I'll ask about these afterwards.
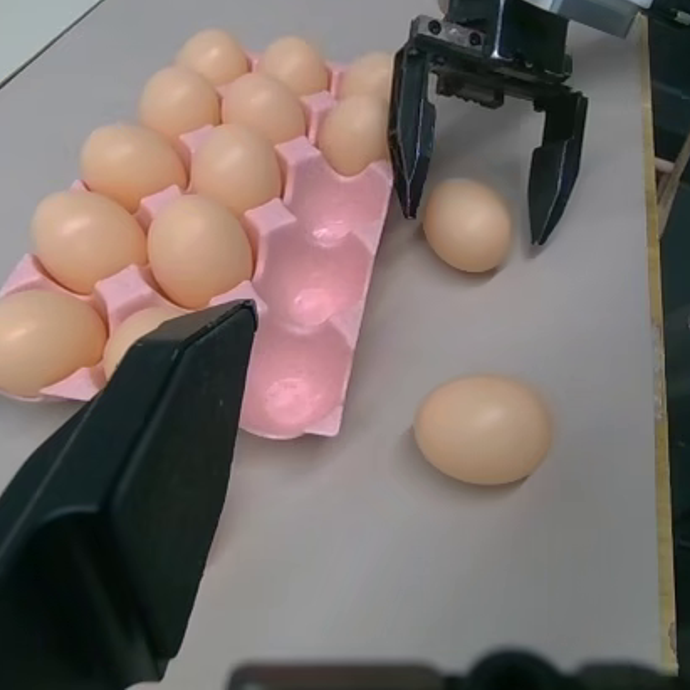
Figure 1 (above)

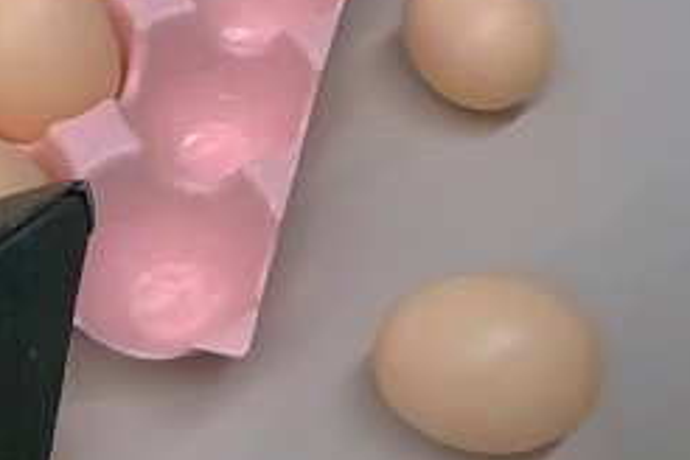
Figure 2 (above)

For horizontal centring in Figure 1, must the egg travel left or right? Left.
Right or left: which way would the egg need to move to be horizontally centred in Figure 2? Left.
